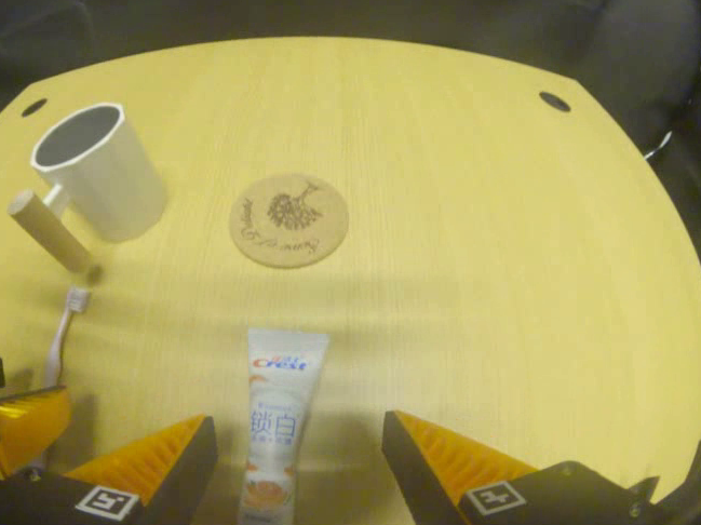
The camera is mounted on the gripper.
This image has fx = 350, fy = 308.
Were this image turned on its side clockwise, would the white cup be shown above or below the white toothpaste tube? Above.
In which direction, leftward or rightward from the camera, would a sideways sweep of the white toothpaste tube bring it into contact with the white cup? Leftward.
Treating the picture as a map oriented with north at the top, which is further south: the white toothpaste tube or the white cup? The white toothpaste tube.
